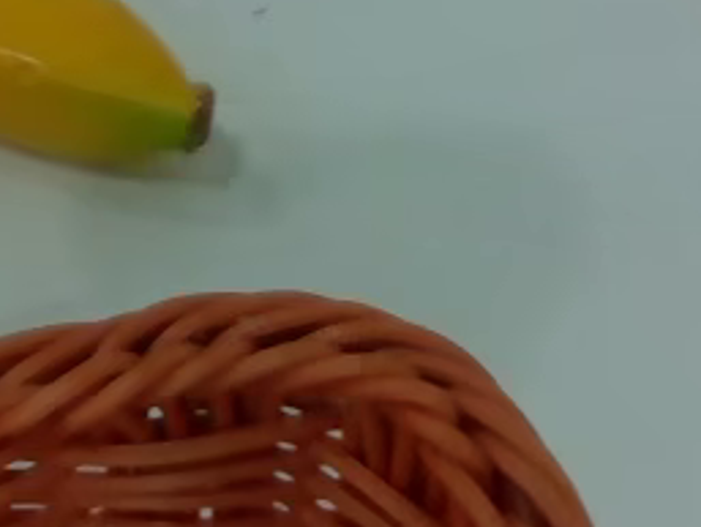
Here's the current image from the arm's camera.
How far are the spot at (205, 189) and the spot at (557, 288) from each other?
a) 7.4 cm b) 3.6 cm
a)
What's the straight distance from the spot at (432, 238) over to the spot at (541, 290)?
a) 1.2 cm b) 2.4 cm c) 5.1 cm d) 0.6 cm
b)
distance from camera to the spot at (151, 167)?
a) 15.6 cm b) 7.2 cm c) 34.0 cm
c)
So how far is the spot at (151, 167) from the spot at (402, 312)?
a) 13.4 cm b) 2.8 cm c) 29.4 cm d) 6.1 cm
d)
What depth does the camera see the spot at (432, 238) at?
a) 33.6 cm b) 50.1 cm
a)
What's the depth of the spot at (557, 288) in this frame?
a) 321.7 cm b) 150.8 cm c) 33.1 cm d) 70.7 cm
c)
